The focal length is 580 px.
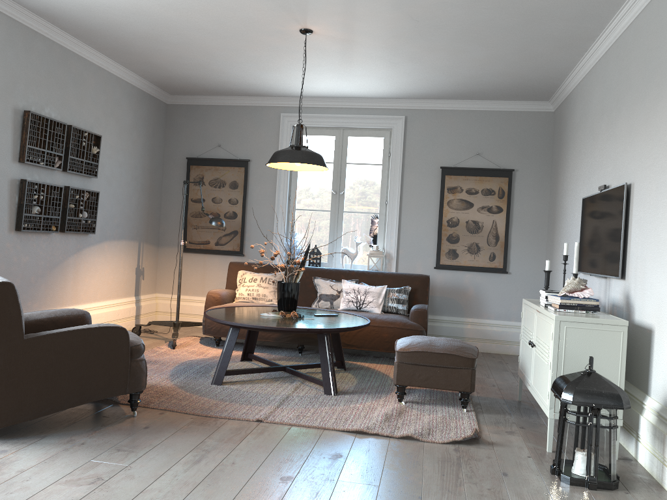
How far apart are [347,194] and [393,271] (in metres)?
1.03

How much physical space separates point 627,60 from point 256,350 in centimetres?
389

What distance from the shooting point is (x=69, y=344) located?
10.0ft

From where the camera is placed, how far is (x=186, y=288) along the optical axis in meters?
6.93

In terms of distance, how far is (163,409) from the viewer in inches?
139

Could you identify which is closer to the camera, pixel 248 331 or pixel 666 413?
pixel 666 413

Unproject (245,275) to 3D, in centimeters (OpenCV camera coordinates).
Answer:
(-92, 31, 602)

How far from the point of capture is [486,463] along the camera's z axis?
9.71 feet

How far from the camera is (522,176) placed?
6.28 m

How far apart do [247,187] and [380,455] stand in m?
4.40

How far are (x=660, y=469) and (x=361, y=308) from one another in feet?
10.2

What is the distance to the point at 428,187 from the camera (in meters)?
6.45

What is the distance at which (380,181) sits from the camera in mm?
6586

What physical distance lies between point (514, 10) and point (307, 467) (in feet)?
10.5

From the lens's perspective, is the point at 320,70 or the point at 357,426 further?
the point at 320,70

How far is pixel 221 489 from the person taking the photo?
2457 mm

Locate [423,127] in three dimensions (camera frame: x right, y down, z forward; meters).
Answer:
(1.00, -1.33, 6.46)

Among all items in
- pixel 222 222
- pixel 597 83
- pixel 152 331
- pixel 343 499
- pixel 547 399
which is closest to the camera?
pixel 343 499

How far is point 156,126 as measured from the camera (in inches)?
265

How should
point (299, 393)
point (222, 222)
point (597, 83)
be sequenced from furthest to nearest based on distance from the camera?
point (222, 222) → point (597, 83) → point (299, 393)

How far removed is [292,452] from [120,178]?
4.11 meters

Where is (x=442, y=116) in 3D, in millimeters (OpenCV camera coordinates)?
(1215, -1449, 6431)

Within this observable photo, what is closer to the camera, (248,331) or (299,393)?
(299,393)
